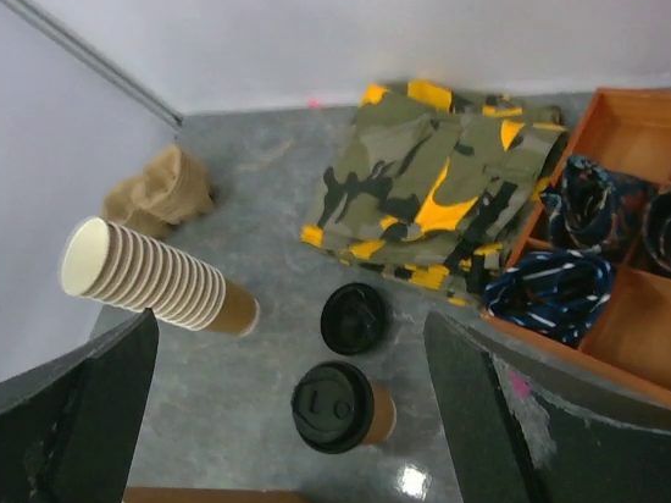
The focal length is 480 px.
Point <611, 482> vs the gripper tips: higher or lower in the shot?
lower
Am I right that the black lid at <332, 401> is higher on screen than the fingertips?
no
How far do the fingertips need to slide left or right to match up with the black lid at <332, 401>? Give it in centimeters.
3.7cm to the right
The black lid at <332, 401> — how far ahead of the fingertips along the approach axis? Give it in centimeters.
11.0cm
